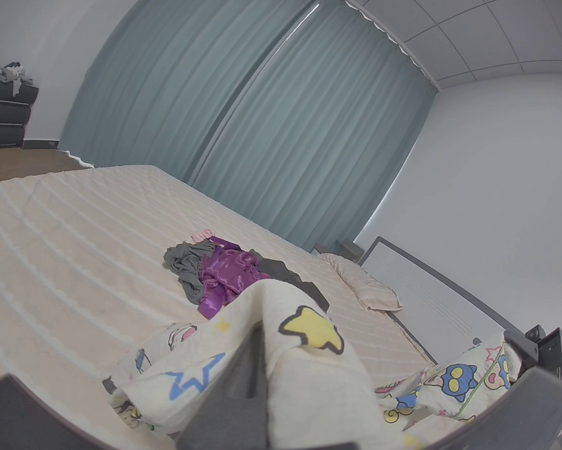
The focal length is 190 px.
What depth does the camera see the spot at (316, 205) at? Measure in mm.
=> Roughly 1832 mm.
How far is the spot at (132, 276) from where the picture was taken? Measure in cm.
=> Roughly 33.4 cm.
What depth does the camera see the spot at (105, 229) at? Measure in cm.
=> Roughly 38.7 cm.
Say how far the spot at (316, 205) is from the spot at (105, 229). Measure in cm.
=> Roughly 167.1 cm.
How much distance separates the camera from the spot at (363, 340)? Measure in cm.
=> Roughly 67.0 cm.
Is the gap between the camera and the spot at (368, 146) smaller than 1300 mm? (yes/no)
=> No.
